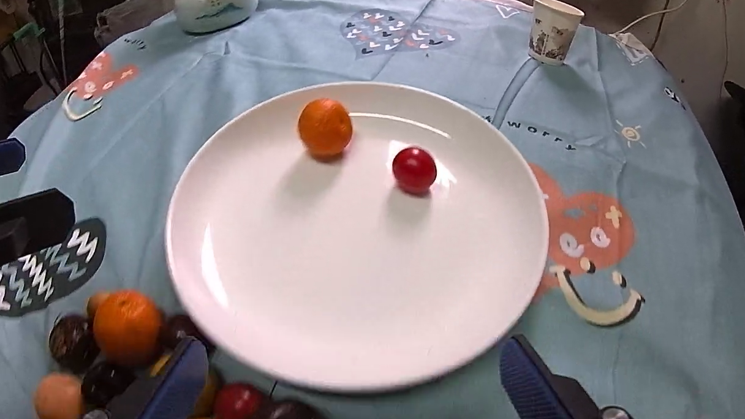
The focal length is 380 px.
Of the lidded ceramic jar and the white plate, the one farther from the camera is the lidded ceramic jar.
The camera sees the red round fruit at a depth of 26 cm.
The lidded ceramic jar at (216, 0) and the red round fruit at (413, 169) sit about 43 cm from each other.
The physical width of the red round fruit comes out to 3 cm.
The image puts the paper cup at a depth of 38 cm.
